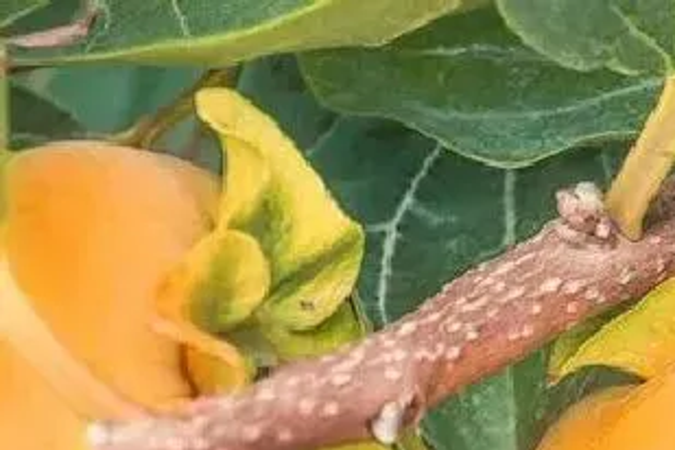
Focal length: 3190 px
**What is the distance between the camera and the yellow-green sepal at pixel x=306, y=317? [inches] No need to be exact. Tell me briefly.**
It's 15 inches away.

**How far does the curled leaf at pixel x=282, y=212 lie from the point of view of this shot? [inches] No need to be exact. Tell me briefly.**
That's 15 inches.

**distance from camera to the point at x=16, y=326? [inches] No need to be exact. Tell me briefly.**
Approximately 14 inches.

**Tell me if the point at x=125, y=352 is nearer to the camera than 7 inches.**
No.

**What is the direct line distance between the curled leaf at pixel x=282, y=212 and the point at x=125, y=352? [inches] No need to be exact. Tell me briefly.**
1 inch or so.

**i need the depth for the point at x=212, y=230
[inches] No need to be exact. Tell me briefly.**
15 inches.

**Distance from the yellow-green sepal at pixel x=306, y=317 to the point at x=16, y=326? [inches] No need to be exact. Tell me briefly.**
2 inches

